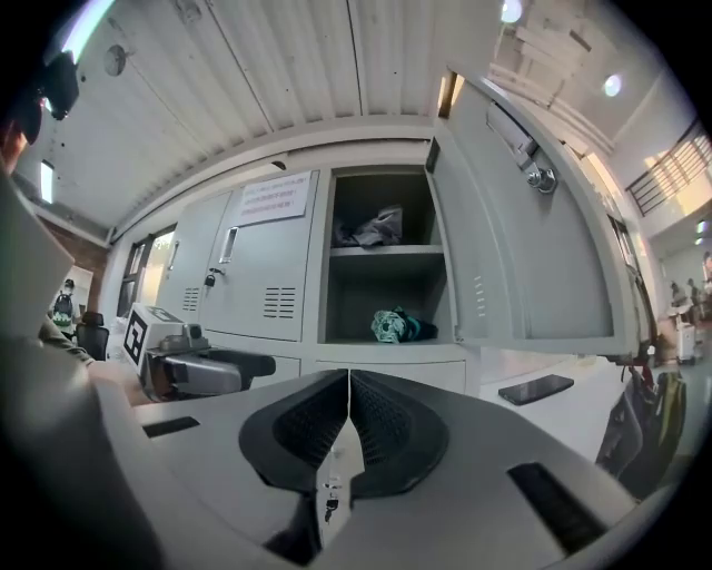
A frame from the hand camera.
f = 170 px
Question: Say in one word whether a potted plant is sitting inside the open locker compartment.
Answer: No

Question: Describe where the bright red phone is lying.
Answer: The phone is black, on the white surface at right.

Question: Estimate how far from the lens pixel (401, 160) is. Use mm.
Answer: Depth: 376 millimetres.

Question: Which one is deeper in the image, pixel (345, 193) or the spot near (399, 326)?
Answer: Pixel (345, 193) is further away.

Question: Are the camera and pixel (294, 390) less than 100 millimetres apart?
Answer: yes

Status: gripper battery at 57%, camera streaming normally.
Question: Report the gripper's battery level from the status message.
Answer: 57%

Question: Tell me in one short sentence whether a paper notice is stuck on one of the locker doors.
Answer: Yes, a paper notice is stuck on a locker door.

